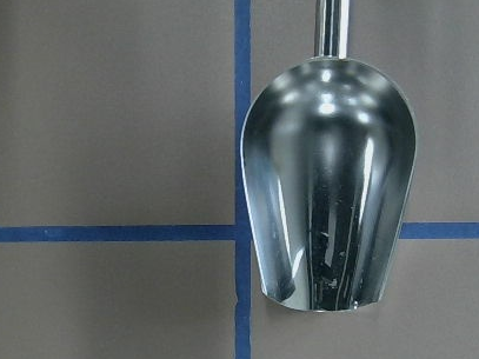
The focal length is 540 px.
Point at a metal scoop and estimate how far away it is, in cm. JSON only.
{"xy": [326, 184], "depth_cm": 31.0}
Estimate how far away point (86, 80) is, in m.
0.350
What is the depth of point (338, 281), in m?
0.320
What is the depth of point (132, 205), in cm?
34.7
